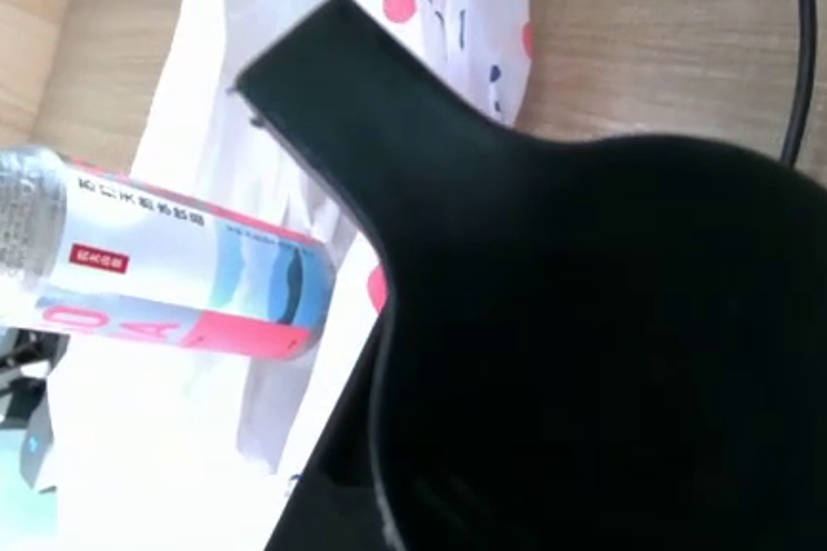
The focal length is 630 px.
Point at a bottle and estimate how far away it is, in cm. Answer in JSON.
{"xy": [69, 250], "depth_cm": 18.0}
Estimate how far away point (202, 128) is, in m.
0.31
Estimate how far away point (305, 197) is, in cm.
32.7
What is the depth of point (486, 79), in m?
0.22
